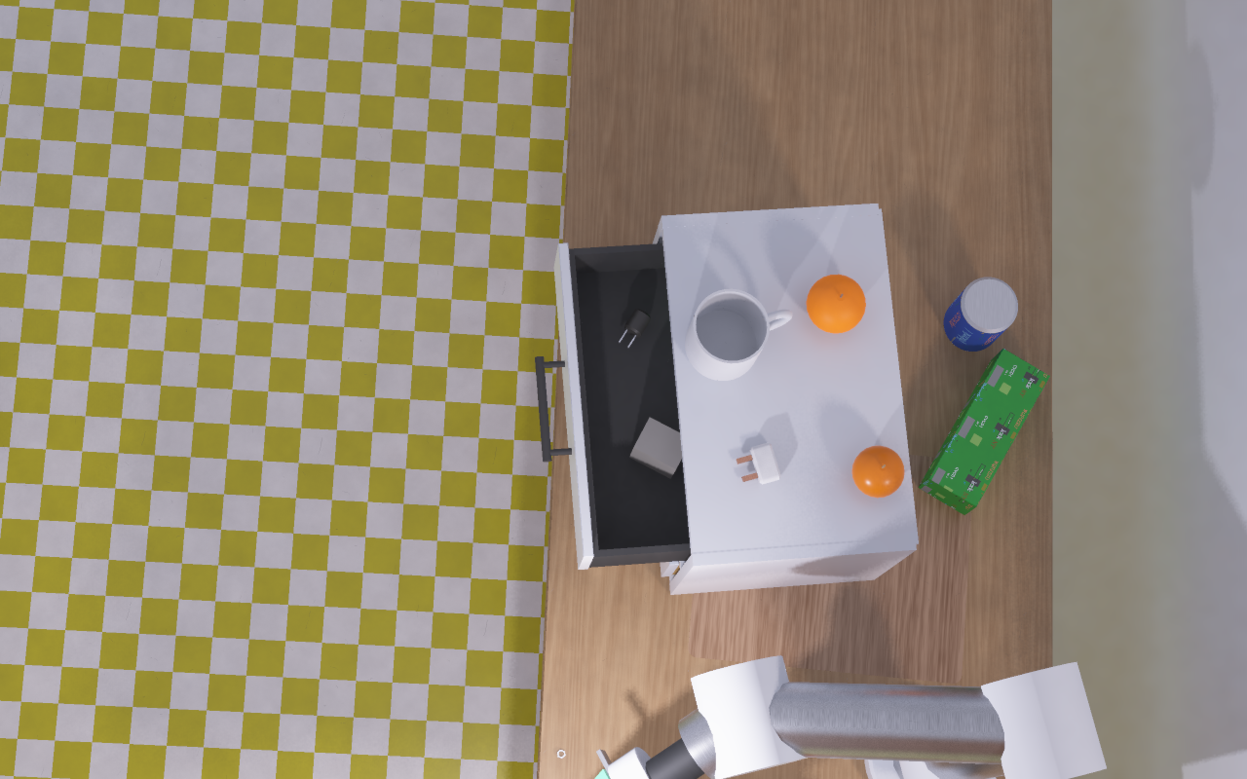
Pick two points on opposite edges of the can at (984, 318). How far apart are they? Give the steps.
Real span ≈ 7.1 cm
Edge pixels: (960, 294), (1000, 334)
Apparent span = √((1000 - 960)² + (334 - 294)²) = 57 px
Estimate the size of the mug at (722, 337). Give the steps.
Real span ≈ 10.7 cm
Edge pixels: (696, 370), (755, 299)
Apparent span = √((755 - 696)² + (370 - 299)²) = 92 px
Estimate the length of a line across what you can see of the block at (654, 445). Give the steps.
Real span ≈ 5.7 cm
Edge pixels: (639, 437), (681, 459)
Apparent span = √((681 - 639)² + (459 - 437)²) = 47 px
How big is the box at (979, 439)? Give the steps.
Real span ≈ 21.1 cm
Edge pixels: (943, 503), (1024, 361)
Apparent span = √((1024 - 943)² + (503 - 361)²) = 163 px
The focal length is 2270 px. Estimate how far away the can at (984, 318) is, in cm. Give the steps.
Depth = focal length × real span / apparent span = 2270 × 7.1 / 57 = 282.8 cm
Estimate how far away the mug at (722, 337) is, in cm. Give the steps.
Depth = focal length × real span / apparent span = 2270 × 10.7 / 92 = 264.0 cm
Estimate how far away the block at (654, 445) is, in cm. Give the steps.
Depth = focal length × real span / apparent span = 2270 × 5.7 / 47 = 275.3 cm
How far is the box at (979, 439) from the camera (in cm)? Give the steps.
Depth = focal length × real span / apparent span = 2270 × 21.1 / 163 = 293.8 cm
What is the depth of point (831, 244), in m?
2.716
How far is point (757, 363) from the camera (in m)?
2.677
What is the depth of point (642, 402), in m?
2.782
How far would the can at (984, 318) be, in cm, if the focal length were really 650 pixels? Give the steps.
Depth = focal length × real span / apparent span = 650 × 7.1 / 57 = 81.0 cm
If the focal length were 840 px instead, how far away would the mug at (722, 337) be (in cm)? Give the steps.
Depth = focal length × real span / apparent span = 840 × 10.7 / 92 = 97.7 cm
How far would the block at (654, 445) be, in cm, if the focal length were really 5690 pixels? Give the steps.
Depth = focal length × real span / apparent span = 5690 × 5.7 / 47 = 690.1 cm
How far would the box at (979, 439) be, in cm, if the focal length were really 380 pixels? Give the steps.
Depth = focal length × real span / apparent span = 380 × 21.1 / 163 = 49.2 cm
